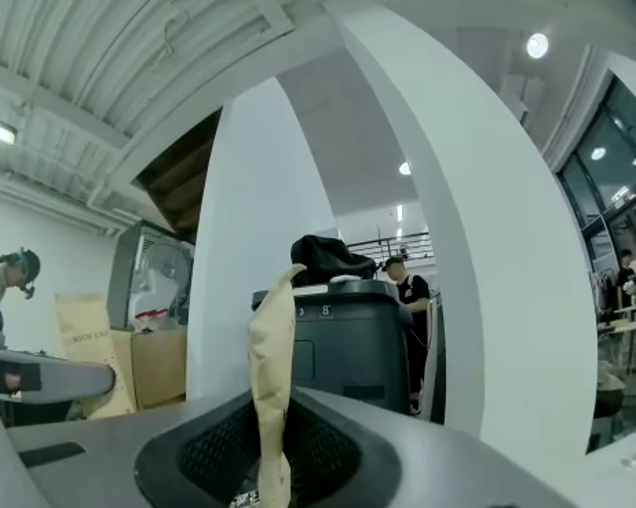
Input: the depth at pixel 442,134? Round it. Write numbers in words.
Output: thirty-four centimetres
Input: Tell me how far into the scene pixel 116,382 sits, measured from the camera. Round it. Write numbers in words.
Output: ten centimetres
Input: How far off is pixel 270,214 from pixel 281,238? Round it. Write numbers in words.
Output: nineteen centimetres
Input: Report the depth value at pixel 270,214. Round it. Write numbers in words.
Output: one hundred thirty-five centimetres
